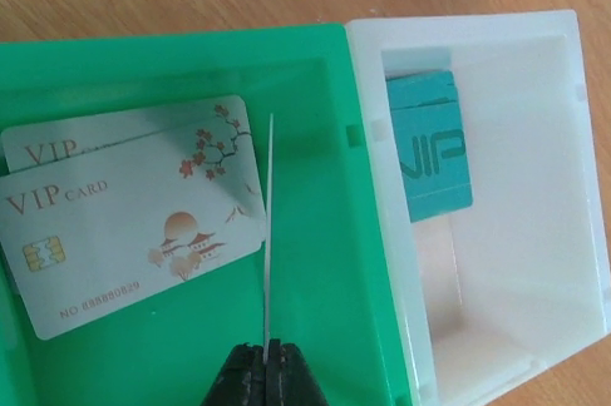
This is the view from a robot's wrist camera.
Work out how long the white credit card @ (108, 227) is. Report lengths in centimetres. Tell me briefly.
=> Maybe 9.1 centimeters.
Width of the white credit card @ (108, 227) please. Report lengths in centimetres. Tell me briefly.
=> Maybe 5.3 centimeters.
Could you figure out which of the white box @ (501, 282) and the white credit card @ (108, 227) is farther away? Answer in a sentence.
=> The farther one is the white box.
